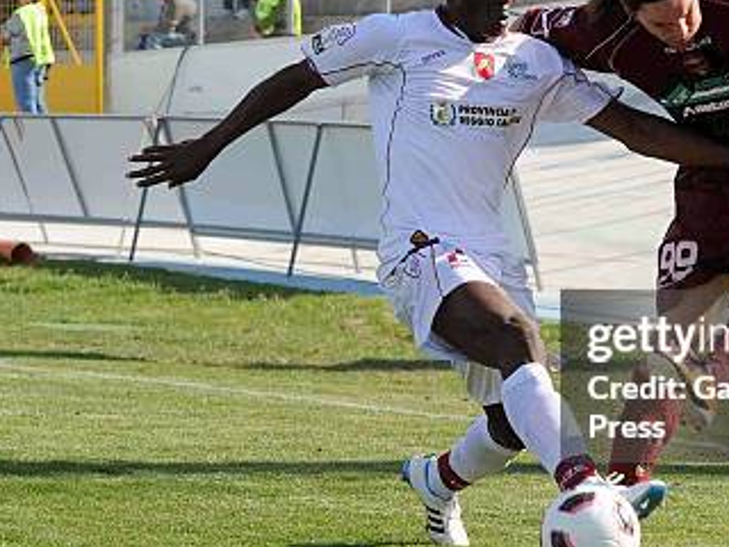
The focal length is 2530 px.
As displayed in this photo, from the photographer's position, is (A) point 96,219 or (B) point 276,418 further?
(A) point 96,219

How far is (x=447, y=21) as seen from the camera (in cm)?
776

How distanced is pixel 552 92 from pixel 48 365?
7056mm

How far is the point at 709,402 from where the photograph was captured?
7.43 m

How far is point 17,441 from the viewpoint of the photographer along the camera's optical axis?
1048cm

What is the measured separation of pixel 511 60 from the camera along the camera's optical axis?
769cm

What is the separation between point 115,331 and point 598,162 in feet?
18.4

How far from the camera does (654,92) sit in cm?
790

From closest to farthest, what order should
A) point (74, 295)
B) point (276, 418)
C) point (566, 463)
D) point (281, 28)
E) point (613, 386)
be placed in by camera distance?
point (566, 463) < point (613, 386) < point (276, 418) < point (74, 295) < point (281, 28)

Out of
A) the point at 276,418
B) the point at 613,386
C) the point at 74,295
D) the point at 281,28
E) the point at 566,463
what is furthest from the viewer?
the point at 281,28

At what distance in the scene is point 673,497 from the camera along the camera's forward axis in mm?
9069

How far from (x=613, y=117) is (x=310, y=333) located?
834 cm

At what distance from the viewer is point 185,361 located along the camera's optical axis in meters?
14.9

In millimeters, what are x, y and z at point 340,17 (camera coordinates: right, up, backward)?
(-239, 2551, -25142)

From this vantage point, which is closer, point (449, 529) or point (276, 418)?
point (449, 529)

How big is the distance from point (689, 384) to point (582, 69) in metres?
1.15

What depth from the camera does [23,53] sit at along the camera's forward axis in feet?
92.9

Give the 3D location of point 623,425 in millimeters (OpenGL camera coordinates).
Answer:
(778, -456, -7605)

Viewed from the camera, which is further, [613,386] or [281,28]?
[281,28]

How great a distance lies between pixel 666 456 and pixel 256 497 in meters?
2.08

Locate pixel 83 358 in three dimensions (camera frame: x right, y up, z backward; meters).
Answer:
(-1.64, -0.50, -14.78)

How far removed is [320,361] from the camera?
1495 cm

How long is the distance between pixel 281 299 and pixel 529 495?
804cm
